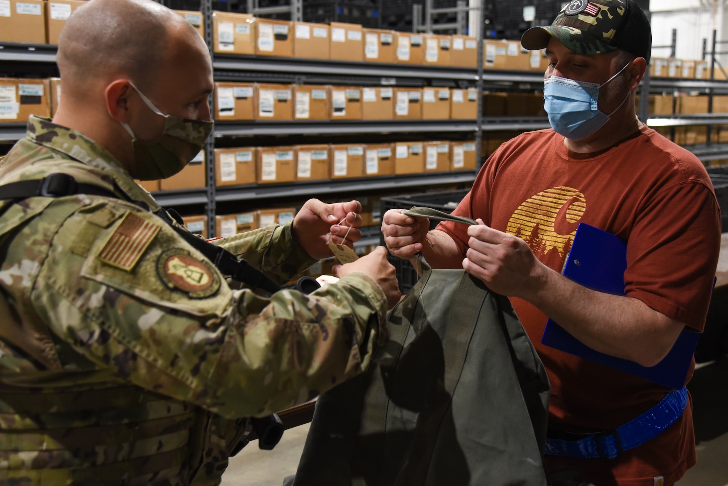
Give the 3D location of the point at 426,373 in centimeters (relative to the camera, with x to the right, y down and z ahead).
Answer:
(11, 24, 121)

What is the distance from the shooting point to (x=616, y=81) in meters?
1.41

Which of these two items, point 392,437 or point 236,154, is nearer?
point 392,437

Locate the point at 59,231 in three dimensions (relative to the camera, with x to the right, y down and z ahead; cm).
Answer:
(-38, -1, 83)

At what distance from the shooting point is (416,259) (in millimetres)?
1360

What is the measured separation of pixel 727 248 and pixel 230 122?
297 centimetres

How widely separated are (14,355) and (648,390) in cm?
113

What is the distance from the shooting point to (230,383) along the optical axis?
0.85 metres

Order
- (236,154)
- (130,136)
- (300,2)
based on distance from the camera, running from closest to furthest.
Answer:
1. (130,136)
2. (236,154)
3. (300,2)

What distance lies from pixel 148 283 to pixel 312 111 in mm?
4001

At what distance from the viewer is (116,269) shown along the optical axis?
83 cm

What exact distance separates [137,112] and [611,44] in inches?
37.6

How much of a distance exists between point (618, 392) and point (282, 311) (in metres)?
0.78

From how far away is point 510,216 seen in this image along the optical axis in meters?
1.51

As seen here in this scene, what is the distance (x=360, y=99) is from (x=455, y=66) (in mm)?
1107

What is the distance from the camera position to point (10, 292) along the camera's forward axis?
84 centimetres

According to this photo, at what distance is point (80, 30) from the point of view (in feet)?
3.18

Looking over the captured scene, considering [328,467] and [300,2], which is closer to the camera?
[328,467]

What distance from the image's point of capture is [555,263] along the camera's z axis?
1.38 metres

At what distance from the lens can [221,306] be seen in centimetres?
86

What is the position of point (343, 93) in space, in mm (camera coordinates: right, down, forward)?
(-151, -1093, 4854)

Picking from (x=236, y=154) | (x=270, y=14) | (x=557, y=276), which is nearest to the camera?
(x=557, y=276)

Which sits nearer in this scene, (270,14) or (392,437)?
(392,437)
